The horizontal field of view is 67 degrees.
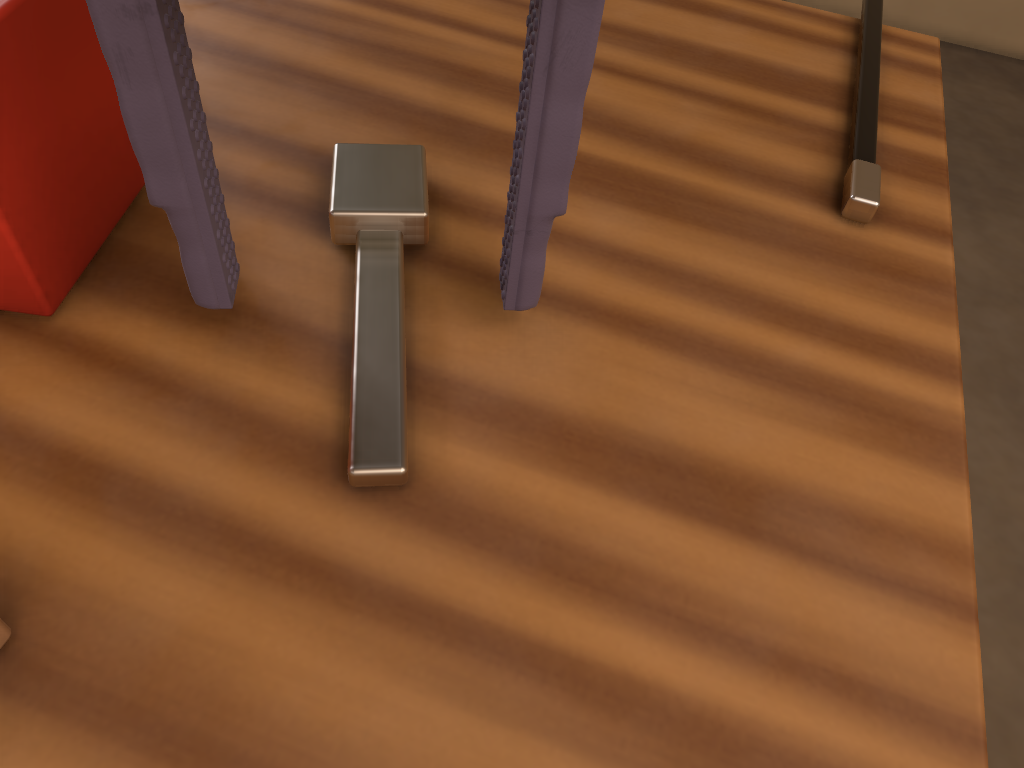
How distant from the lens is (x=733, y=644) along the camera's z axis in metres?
0.191

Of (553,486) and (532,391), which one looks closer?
(553,486)

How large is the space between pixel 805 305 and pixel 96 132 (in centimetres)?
24.4

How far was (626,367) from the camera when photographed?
247 millimetres

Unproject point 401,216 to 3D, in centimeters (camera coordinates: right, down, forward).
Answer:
(-3.8, -5.7, 26.3)

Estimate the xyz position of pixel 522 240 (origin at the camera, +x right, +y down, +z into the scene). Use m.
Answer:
(0.003, -0.041, 0.219)

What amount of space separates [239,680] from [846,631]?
148 mm

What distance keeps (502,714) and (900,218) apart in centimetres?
25.6

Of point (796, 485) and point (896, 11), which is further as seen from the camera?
point (896, 11)

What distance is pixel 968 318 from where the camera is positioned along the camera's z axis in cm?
138.1

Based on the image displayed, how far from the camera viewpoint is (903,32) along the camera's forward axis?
0.429 metres

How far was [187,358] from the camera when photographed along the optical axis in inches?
9.14

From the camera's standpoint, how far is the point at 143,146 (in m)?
0.186

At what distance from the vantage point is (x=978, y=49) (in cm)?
210.5

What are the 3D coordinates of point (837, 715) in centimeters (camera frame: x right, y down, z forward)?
(7.7, 7.8, 18.2)

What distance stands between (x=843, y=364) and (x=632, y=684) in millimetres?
136

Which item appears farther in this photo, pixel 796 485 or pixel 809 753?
pixel 796 485

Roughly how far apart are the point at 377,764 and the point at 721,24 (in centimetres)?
39.6

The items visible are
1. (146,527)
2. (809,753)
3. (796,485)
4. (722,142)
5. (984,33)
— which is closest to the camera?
(809,753)

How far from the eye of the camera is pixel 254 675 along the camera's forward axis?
0.574 ft

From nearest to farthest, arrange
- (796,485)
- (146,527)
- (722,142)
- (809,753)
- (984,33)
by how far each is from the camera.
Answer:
1. (809,753)
2. (146,527)
3. (796,485)
4. (722,142)
5. (984,33)

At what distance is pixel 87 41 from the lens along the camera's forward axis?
23.4cm

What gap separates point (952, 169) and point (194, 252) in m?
1.876
